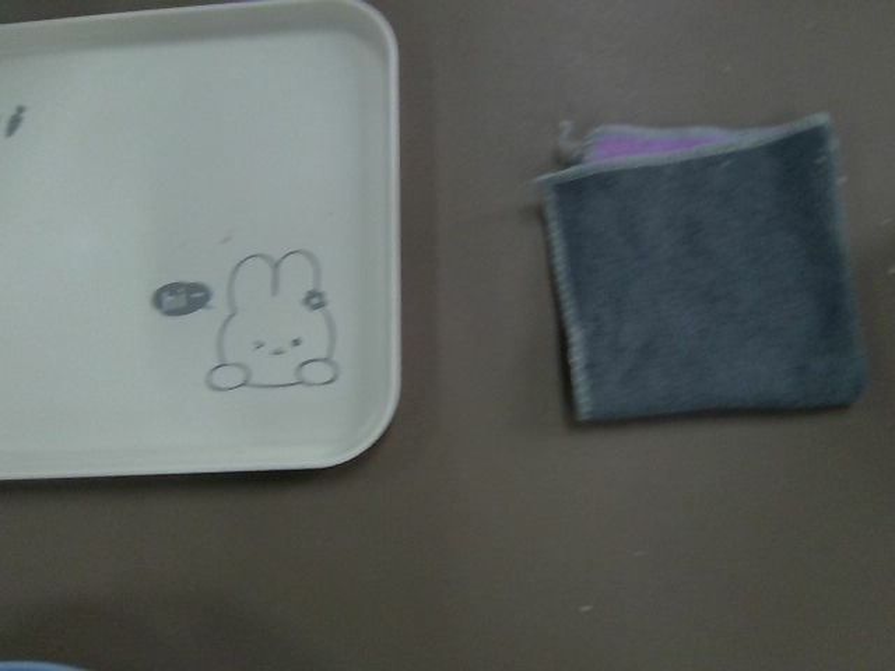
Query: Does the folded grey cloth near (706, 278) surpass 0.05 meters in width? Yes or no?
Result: yes
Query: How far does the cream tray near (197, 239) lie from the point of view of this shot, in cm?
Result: Estimated at 30 centimeters.
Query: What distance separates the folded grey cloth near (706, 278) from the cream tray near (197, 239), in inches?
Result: roughly 9 inches
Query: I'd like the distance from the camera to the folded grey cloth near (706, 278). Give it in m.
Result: Looks like 0.27 meters.
